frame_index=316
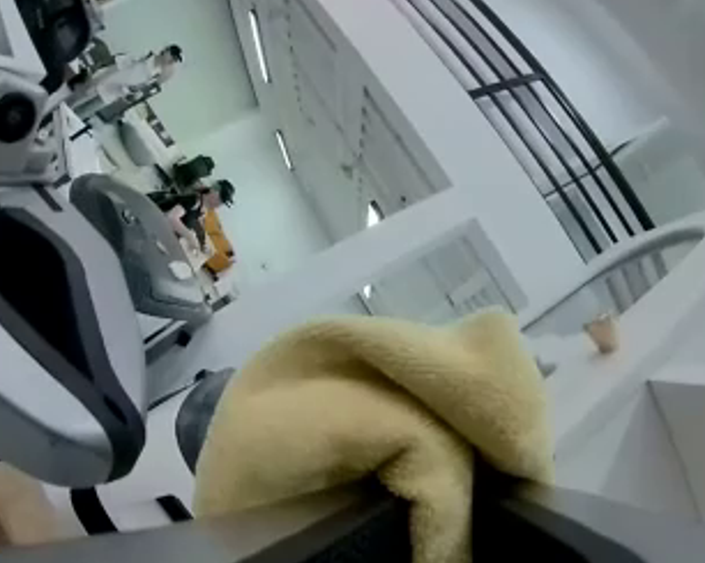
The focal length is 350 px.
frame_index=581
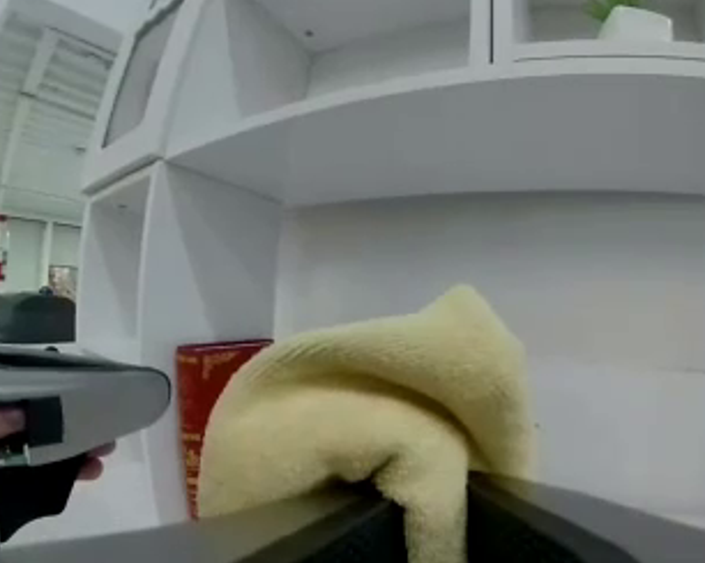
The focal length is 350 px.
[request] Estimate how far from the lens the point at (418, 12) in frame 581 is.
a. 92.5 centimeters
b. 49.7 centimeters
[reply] b.
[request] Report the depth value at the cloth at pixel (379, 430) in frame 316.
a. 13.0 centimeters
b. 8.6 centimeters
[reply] b.
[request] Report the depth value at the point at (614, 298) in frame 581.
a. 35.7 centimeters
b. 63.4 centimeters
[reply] a.
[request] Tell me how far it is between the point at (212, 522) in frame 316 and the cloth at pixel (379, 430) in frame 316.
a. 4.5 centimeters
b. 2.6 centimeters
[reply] a.
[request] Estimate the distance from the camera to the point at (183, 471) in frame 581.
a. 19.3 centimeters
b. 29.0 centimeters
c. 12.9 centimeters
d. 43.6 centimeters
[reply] d.
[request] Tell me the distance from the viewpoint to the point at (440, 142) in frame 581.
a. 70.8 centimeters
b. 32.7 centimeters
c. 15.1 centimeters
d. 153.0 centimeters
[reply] b.
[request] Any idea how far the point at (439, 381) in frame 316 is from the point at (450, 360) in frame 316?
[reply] 0.6 centimeters
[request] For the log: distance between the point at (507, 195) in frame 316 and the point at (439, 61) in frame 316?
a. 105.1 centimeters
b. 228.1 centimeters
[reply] a.
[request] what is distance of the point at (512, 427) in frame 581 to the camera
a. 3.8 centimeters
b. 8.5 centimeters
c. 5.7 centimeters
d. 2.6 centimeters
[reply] b.
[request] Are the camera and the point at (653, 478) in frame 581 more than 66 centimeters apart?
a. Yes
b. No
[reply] b.
